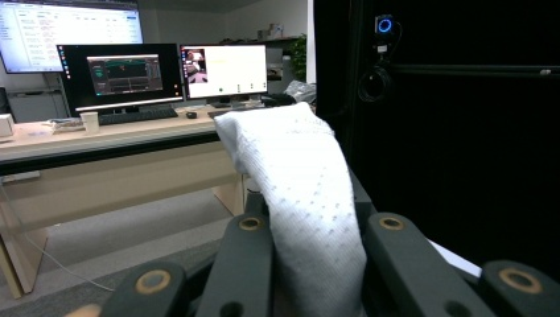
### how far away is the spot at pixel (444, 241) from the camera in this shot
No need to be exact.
Approx. 1.28 m.

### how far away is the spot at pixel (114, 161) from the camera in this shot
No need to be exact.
Approx. 1.49 m.

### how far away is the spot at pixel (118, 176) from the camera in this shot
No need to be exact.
Approx. 1.53 m.

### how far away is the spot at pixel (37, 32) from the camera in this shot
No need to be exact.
Approx. 3.76 m.

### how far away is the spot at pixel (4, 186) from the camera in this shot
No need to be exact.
Approx. 1.30 m.

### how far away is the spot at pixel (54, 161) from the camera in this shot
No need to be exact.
Approx. 0.92 m.

